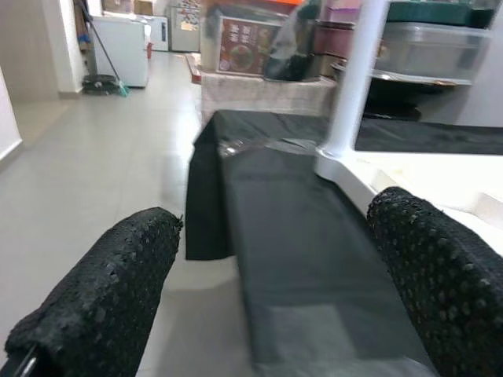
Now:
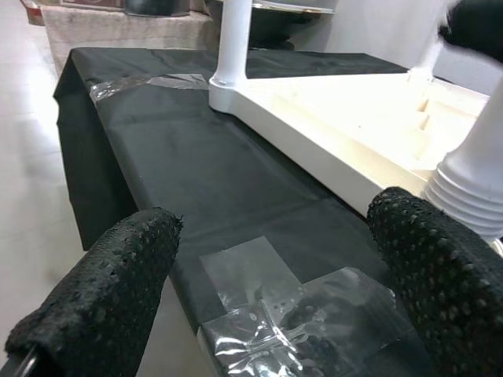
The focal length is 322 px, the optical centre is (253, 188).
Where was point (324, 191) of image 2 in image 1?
hidden
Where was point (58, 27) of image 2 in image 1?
[210, 89]
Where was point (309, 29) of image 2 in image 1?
[440, 99]
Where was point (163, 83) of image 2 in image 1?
[280, 148]
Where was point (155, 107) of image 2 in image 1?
[267, 167]
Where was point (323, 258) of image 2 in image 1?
[388, 343]
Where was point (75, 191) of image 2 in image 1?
[194, 222]
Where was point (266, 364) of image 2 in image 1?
out of view
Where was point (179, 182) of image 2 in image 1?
[271, 239]
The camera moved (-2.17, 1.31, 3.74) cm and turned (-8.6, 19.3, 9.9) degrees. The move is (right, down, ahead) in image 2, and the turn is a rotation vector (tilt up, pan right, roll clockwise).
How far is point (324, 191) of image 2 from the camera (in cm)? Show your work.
Same point in image 1: hidden, so can't triangulate
Estimated depth ≈ 29.8 cm
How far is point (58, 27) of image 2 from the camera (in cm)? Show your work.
Same point in image 1: (210, 89)
Lens distortion: small
With the camera's turn undone = (210, 89) rotated by (8.6, -19.3, -9.9) degrees = (57, 38)
Shift in y = 38 - 27 = 11 px
Pixels from centre = 38 - 188 = -150 px
Depth = (focal length * move down - pixels from centre * move ahead) / shift = (322 * 1.31 - (-150) * 3.74) / 11 = (421.82 - (-561)) / 11 = 982.82 / 11 = 89.3 cm
